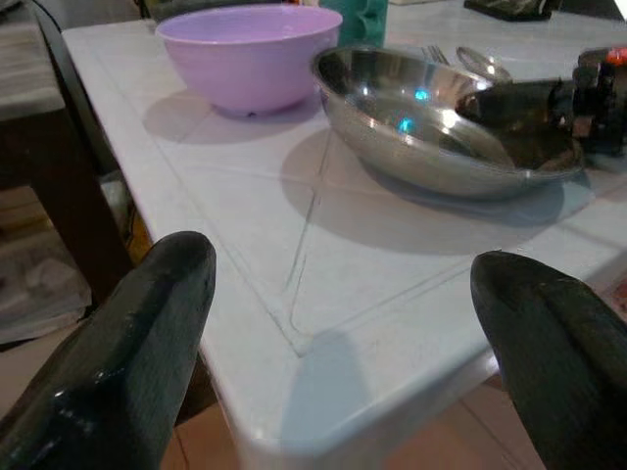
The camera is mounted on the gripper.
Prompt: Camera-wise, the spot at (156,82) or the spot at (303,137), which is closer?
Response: spot at (303,137)

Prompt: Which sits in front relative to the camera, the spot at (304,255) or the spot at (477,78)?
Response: spot at (304,255)

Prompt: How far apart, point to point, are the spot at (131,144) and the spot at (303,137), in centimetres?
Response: 13.0

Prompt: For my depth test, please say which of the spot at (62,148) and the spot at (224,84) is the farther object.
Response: spot at (62,148)

